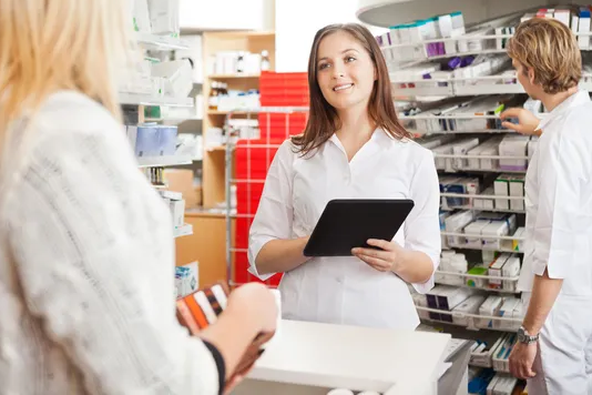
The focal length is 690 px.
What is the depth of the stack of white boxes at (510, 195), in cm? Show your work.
Edges: (507, 174), (507, 210)
Physical size ≈ 14.4 cm
Size in pixels = 210 - 174 = 36 px
Distance from the camera = focal length × physical size / size in pixels = 690 × 14.4 / 36 = 276.0 cm
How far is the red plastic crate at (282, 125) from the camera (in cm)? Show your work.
Edges: (258, 126), (305, 125)
Physical size ≈ 33.3 cm
Size in pixels = √((305 - 258)² + (126 - 125)²) = 47 px
Distance from the camera = focal length × physical size / size in pixels = 690 × 33.3 / 47 = 488.9 cm
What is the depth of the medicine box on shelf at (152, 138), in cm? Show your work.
Edges: (128, 137), (177, 134)
Physical size ≈ 19.2 cm
Size in pixels = √((177 - 128)² + (137 - 134)²) = 49 px
Distance from the camera = focal length × physical size / size in pixels = 690 × 19.2 / 49 = 270.4 cm
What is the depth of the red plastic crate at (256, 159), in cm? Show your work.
Edges: (234, 151), (276, 151)
Physical size ≈ 30.4 cm
Size in pixels = 276 - 234 = 42 px
Distance from the camera = focal length × physical size / size in pixels = 690 × 30.4 / 42 = 499.4 cm
